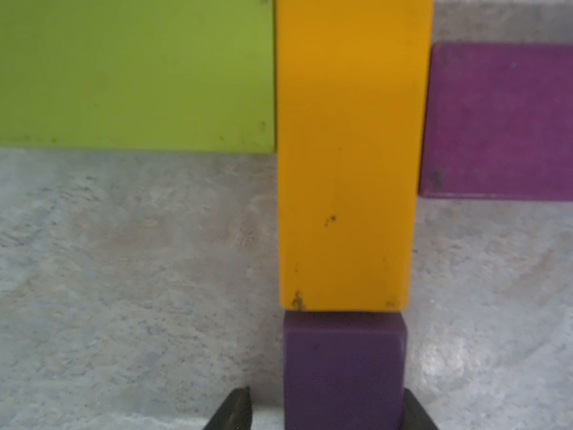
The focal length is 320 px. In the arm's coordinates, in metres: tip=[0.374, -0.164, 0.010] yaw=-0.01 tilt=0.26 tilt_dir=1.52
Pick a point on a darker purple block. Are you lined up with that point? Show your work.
Darker purple block: pixel (343, 394)
Going straight down, the gripper lands at: (323, 400)
Error right in the image ≈ 0.005 m
Error up in the image ≈ 0.016 m
Image right, in the arm's axes = (cos(yaw), sin(yaw)) = (cos(-0.01), sin(-0.01)) = (1.000, -0.010)
Image up, in the arm's axes = (-sin(yaw), cos(yaw)) = (0.010, 1.000)
Move = error right × image right + error up × image up = 0.005 × (1.000, -0.010) + 0.016 × (0.010, 1.000) = (0.005, 0.016) m
Goal = tip + move = (0.374, -0.164) + (0.005, 0.016) = (0.379, -0.148) m
Distance to move = √(0.005² + 0.016²) = 0.017 m
Lined up (within 0.02 m)? 0.017 < 0.02, so yes
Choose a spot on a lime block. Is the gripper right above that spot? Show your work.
Lime block: pixel (116, 62)
Going straight down, the gripper lands at: (323, 400)
Error right in the image ≈ -0.039 m
Error up in the image ≈ 0.084 m
Image right, in the arm's axes = (cos(yaw), sin(yaw)) = (cos(-0.01), sin(-0.01)) = (1.000, -0.010)
Image up, in the arm's axes = (-sin(yaw), cos(yaw)) = (0.010, 1.000)
Move = error right × image right + error up × image up = -0.039 × (1.000, -0.010) + 0.084 × (0.010, 1.000) = (-0.038, 0.084) m
Goal = tip + move = (0.374, -0.164) + (-0.038, 0.084) = (0.336, -0.080) m
Distance to move = √((-0.038)² + 0.084²) = 0.092 m
Lined up (within 0.02 m)? 0.092 ≥ 0.02, so no
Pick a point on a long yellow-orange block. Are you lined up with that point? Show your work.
Long yellow-orange block: pixel (349, 117)
Going straight down, the gripper lands at: (323, 400)
Error right in the image ≈ 0.005 m
Error up in the image ≈ 0.074 m
Image right, in the arm's axes = (cos(yaw), sin(yaw)) = (cos(-0.01), sin(-0.01)) = (1.000, -0.010)
Image up, in the arm's axes = (-sin(yaw), cos(yaw)) = (0.010, 1.000)
Move = error right × image right + error up × image up = 0.005 × (1.000, -0.010) + 0.074 × (0.010, 1.000) = (0.006, 0.074) m
Goal = tip + move = (0.374, -0.164) + (0.006, 0.074) = (0.380, -0.090) m
Distance to move = √(0.006² + 0.074²) = 0.074 m
Lined up (within 0.02 m)? 0.074 ≥ 0.02, so no
